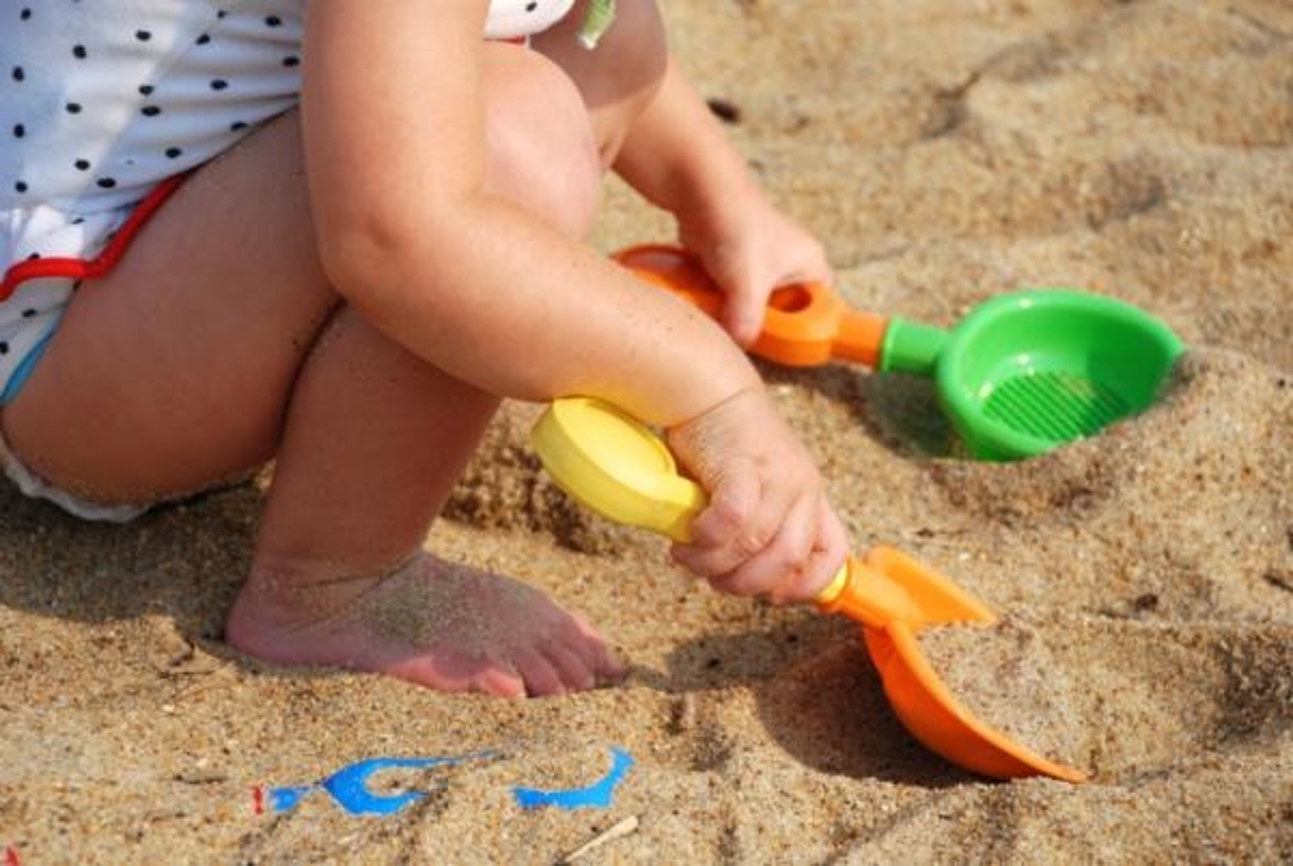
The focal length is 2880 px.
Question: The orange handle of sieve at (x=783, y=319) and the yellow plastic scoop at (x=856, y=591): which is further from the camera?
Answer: The orange handle of sieve is the farther one.

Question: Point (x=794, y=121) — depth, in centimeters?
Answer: The depth is 131.1 centimeters.

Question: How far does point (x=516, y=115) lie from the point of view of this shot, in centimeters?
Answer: 91.2 centimeters.

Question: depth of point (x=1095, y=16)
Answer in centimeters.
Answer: About 138.4 centimeters from the camera.

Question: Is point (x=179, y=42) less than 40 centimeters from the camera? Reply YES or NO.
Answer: NO

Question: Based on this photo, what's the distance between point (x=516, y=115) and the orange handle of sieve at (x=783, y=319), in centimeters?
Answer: Approximately 22.7 centimeters.

